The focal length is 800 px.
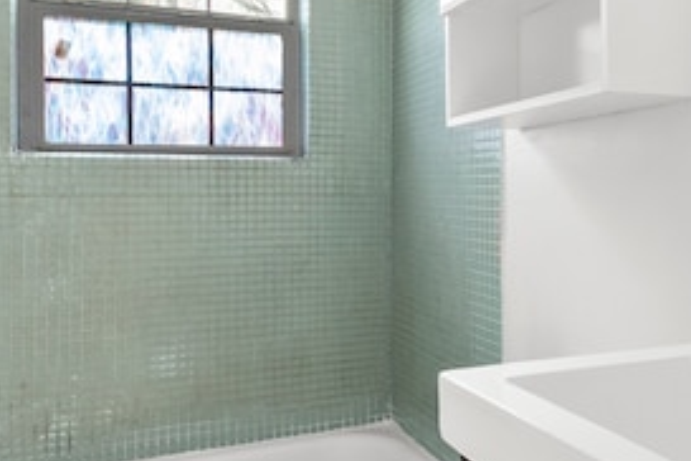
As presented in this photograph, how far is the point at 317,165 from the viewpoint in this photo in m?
2.61

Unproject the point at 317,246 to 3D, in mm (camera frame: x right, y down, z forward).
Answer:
(-75, 45, 2630)

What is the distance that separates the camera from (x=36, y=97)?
7.96ft

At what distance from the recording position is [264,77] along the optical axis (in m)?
2.62

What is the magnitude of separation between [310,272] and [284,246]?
12cm

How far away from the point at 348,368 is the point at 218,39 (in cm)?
113

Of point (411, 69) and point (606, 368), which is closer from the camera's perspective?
point (606, 368)

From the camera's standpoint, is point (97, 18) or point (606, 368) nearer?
point (606, 368)

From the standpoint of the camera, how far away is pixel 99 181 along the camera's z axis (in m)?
2.44

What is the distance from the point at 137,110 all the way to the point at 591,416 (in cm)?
186

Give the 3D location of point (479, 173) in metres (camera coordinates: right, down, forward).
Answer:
(0.35, -0.15, 2.05)

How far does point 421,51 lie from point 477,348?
2.95 ft

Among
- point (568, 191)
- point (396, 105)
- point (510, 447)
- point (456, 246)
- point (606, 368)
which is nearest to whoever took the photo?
point (510, 447)

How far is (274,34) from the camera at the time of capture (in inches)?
103

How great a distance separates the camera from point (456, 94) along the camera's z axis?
1.79m

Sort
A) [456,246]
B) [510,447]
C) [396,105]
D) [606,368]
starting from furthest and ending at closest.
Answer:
1. [396,105]
2. [456,246]
3. [606,368]
4. [510,447]

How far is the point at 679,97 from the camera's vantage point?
1.22 m

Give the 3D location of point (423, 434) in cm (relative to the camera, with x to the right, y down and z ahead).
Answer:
(25, 60, 247)

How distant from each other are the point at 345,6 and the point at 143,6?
609mm

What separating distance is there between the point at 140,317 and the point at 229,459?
0.49 meters

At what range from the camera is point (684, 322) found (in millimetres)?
1282

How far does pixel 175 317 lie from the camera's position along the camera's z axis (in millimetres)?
2528

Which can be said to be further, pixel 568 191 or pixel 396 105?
pixel 396 105
